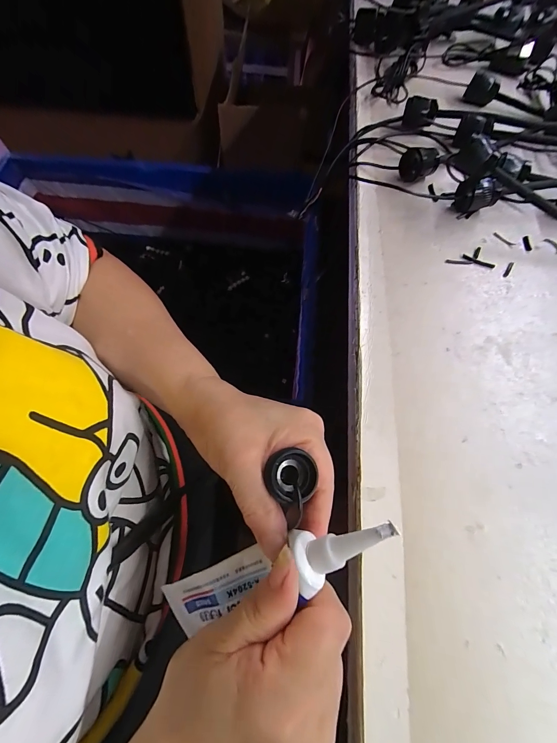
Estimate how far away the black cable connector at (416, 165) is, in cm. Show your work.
Endpoints: (398, 164), (440, 164)
Actual span ≈ 4.2 cm
Span in pixels = 440 − 398 = 42 px
Focal length ≈ 310 px
Depth = focal length × actual span / span in pixels = 310 × 4.2 / 42 = 31.0 cm
